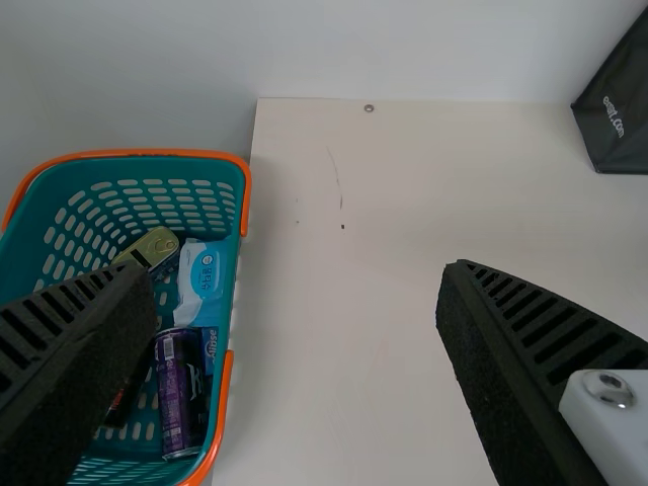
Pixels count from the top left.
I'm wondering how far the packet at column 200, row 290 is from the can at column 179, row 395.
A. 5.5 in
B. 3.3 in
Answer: A
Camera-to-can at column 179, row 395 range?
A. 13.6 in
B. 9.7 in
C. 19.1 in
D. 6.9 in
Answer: C
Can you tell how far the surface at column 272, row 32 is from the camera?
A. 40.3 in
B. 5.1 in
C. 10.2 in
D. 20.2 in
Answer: D
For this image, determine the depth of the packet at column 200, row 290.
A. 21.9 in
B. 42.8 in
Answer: A
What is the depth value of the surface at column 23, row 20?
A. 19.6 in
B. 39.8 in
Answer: A
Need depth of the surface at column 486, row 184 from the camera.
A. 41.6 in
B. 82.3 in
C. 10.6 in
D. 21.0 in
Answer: D
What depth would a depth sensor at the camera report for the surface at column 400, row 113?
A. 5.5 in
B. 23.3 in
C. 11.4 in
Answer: B
